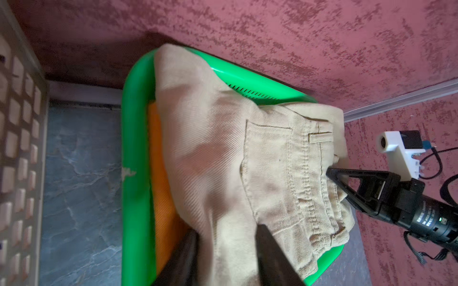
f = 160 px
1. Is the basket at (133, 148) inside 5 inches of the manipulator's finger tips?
Yes
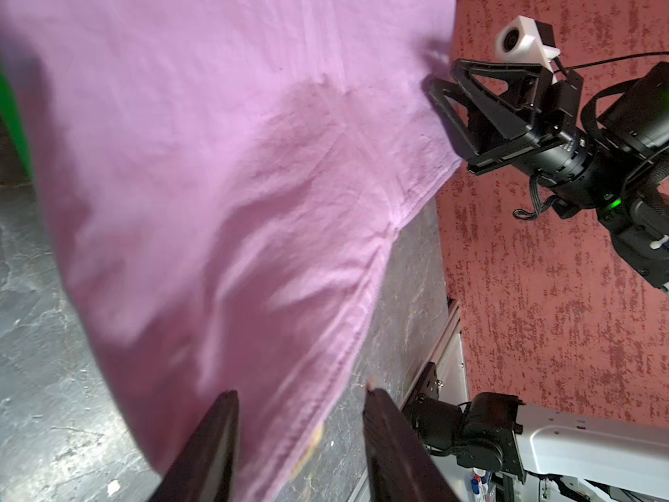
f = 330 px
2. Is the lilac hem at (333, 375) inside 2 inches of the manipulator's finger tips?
Yes
